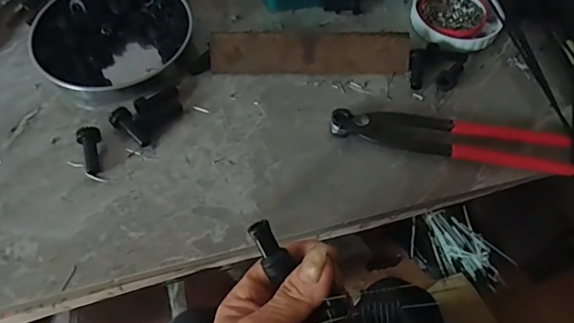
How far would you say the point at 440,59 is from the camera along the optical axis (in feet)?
1.459

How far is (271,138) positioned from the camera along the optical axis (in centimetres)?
39.9

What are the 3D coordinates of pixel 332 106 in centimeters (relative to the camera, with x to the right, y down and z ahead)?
(4.0, -4.8, 41.7)

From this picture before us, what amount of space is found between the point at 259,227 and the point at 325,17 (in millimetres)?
285

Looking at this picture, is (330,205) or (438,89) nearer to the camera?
(330,205)

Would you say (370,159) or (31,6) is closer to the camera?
(370,159)

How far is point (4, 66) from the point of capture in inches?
17.67

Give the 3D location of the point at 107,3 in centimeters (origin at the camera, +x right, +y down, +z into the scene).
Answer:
(-17.1, -15.1, 45.7)

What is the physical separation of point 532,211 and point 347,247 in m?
0.417

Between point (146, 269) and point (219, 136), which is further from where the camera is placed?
point (219, 136)

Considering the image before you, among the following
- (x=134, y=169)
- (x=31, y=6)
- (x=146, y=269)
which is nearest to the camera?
(x=146, y=269)

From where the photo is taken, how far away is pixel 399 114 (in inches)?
15.80

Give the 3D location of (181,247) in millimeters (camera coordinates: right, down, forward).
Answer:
(-76, 62, 346)

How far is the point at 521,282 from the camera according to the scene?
1107 mm

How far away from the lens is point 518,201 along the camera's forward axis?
39.88 inches

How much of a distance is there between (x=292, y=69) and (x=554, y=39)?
0.838 ft

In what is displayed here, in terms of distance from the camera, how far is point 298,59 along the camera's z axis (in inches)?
17.13

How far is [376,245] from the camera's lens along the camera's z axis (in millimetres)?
1198

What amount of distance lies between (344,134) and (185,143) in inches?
5.21

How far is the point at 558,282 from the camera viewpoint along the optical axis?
44.11 inches

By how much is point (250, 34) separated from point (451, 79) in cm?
18.5

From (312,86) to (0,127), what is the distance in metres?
0.271

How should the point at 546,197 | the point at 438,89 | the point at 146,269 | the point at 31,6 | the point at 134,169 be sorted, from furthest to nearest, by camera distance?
the point at 546,197 > the point at 31,6 > the point at 438,89 > the point at 134,169 > the point at 146,269
